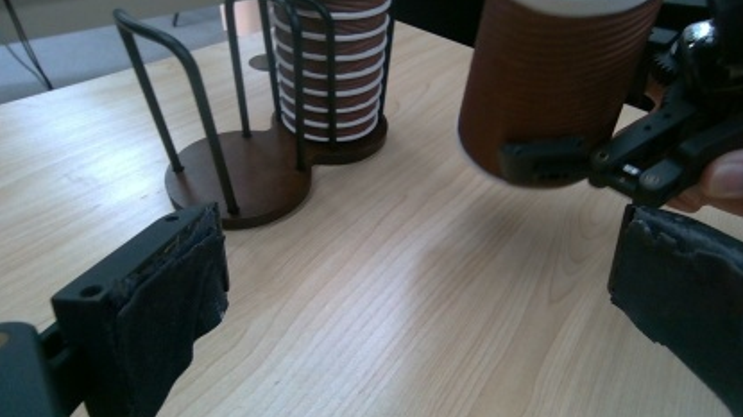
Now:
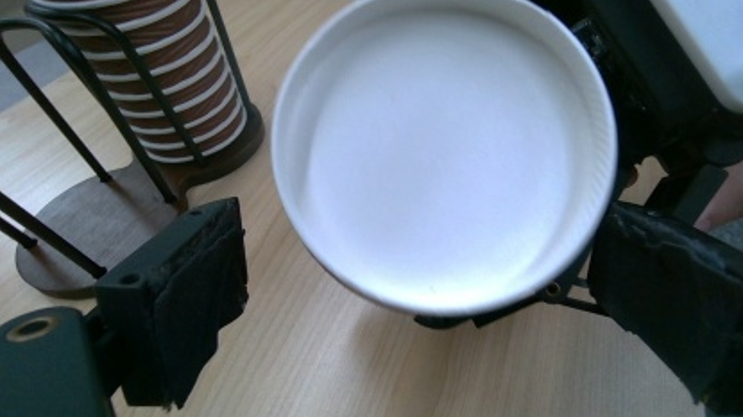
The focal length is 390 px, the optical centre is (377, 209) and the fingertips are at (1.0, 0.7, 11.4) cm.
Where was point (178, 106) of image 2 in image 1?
[338, 92]
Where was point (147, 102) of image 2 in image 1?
[319, 81]
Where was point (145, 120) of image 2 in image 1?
[306, 96]
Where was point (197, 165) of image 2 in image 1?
[328, 147]
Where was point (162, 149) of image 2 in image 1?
[307, 124]
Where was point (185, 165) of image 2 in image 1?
[318, 144]
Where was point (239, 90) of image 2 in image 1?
[380, 96]
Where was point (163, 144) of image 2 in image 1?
[310, 120]
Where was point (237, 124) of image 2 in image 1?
[370, 123]
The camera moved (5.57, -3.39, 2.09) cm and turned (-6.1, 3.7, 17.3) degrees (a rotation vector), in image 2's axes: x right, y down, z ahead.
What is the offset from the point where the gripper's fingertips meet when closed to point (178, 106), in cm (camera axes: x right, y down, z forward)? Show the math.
Match in image 1: (338, 92)
Lens distortion: small
Without the rotation = (338, 92) rotated by (6.1, -3.7, -17.3) degrees = (270, 66)
Shift in x = 270 - 178 = 92 px
Pixels from centre = 270 - 377 = -107 px
Depth = (focal length * move right - pixels from centre * move ahead) / shift = (390 * 5.57 - (-107) * 2.09) / 92 = (2172.3 - (-223.63)) / 92 = 2395.93 / 92 = 26.0 cm
Right of the camera: about -13.4 cm
Down from the camera: about -7.0 cm
From the fingertips = (right, down, depth) - fingertips = (-13.4, -7.0, 26.0) - (1.0, 0.7, 11.4) = (-14.4, -7.7, 14.6) cm
Between the fingers? no
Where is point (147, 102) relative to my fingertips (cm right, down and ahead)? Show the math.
Match in image 1: (319, 81)
Lens distortion: small
Without the rotation = (319, 81) rotated by (6.1, -3.7, -17.3) degrees = (246, 60)
Shift in x = 246 - 147 = 99 px
Pixels from centre = 246 - 377 = -131 px
Depth = (focal length * move right - pixels from centre * move ahead) / shift = (390 * 5.57 - (-131) * 2.09) / 99 = (2172.3 - (-273.79)) / 99 = 2446.09 / 99 = 24.7 cm
Right of the camera: about -14.8 cm
Down from the camera: about -6.8 cm
From the fingertips = (right, down, depth) - fingertips = (-14.8, -6.8, 24.7) - (1.0, 0.7, 11.4) = (-15.8, -7.5, 13.3) cm
Between the fingers? no
